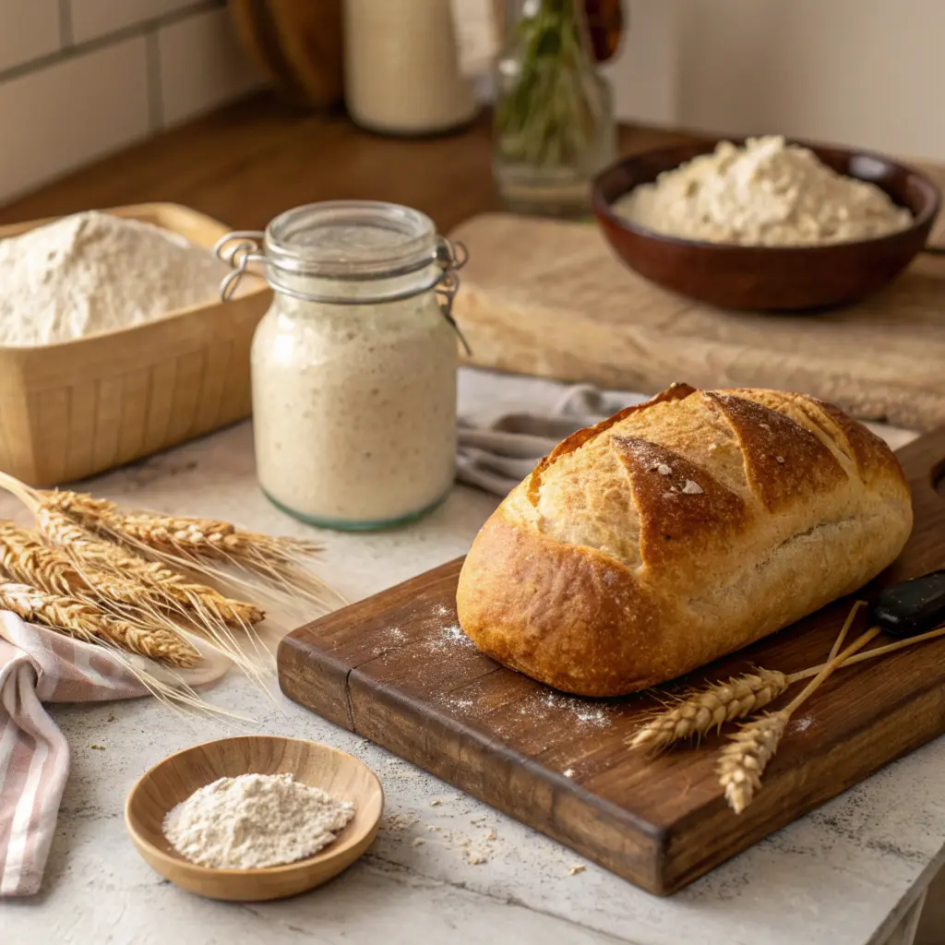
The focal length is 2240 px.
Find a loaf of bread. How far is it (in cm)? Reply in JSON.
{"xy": [679, 539], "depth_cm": 96.6}
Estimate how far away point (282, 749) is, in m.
0.950
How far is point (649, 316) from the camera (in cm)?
135.4
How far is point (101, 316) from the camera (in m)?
1.172
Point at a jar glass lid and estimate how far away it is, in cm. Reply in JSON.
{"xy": [351, 240], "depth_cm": 112.3}
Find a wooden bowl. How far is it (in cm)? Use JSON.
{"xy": [253, 761], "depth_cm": 94.6}
